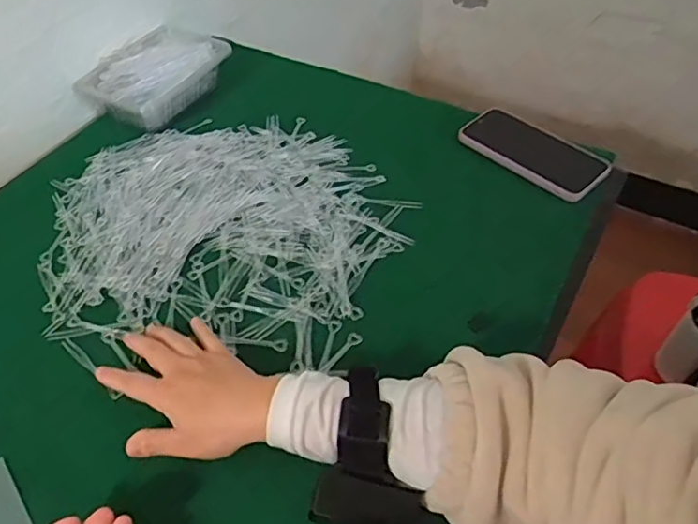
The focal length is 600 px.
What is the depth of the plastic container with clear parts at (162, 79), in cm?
79.9
